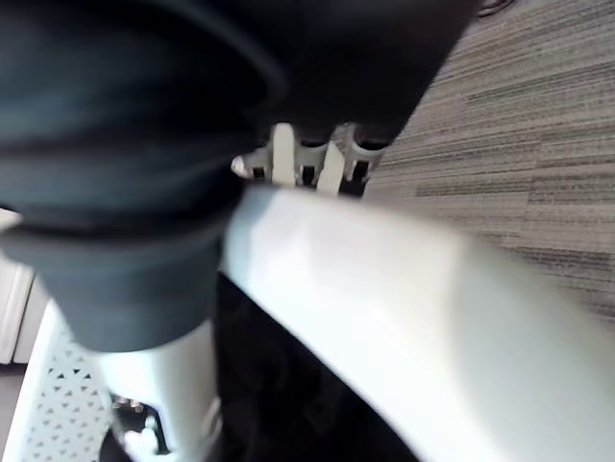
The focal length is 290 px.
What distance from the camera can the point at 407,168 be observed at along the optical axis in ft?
2.44

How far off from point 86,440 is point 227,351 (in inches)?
7.18

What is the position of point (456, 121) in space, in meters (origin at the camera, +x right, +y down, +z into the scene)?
(0.362, -0.274, 0.667)

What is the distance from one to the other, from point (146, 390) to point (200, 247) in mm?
46

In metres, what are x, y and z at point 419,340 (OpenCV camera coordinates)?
(0.027, 0.022, 0.065)

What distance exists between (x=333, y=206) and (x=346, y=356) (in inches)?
1.53

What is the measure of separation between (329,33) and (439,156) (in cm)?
73.1

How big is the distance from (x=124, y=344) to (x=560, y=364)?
0.315 feet

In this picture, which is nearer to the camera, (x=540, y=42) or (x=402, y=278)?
(x=402, y=278)

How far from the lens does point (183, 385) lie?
0.280 feet

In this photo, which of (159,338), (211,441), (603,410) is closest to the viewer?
(603,410)

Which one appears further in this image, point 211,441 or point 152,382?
point 211,441

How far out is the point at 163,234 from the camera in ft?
0.20

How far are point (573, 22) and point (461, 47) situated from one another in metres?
0.21

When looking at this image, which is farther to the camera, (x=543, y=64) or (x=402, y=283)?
(x=543, y=64)

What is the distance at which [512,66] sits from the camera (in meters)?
0.60

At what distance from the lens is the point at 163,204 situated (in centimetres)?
5.6

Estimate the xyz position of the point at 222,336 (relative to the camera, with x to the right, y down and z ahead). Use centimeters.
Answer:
(-5.0, 6.3, 19.6)

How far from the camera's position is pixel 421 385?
2.50 inches

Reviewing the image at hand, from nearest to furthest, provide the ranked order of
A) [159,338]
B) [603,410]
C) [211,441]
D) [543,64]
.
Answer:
1. [603,410]
2. [159,338]
3. [211,441]
4. [543,64]

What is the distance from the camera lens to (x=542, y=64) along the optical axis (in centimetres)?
55.9

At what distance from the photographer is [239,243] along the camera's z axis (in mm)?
86

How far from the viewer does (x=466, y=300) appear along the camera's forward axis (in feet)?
0.21
